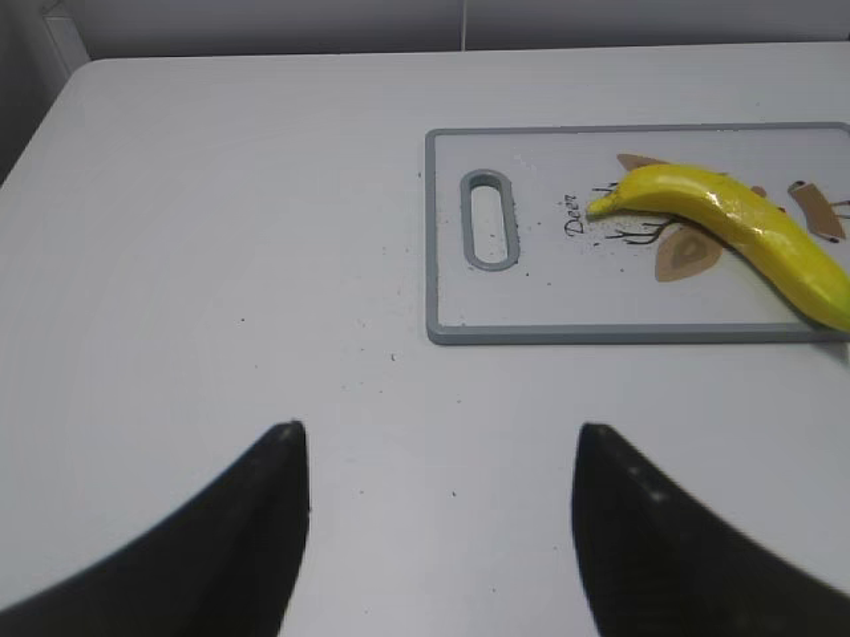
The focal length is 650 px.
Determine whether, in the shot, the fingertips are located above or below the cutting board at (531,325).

Below

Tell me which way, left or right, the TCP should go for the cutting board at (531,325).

Right

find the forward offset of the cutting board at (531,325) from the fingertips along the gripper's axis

Around 29.1 cm

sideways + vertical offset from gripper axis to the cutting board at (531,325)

6.4 cm right; 9.3 cm down

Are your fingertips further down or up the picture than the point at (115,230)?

Down

